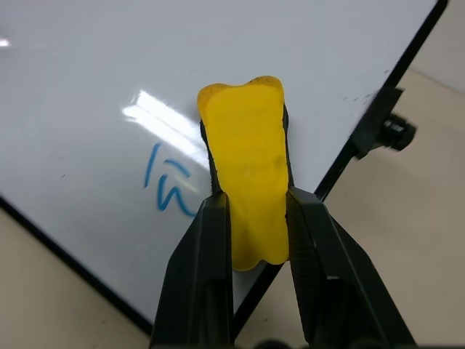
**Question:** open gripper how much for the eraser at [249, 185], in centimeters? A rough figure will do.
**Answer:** 3

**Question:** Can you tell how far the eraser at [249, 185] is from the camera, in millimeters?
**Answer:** 102

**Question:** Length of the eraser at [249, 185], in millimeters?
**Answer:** 65

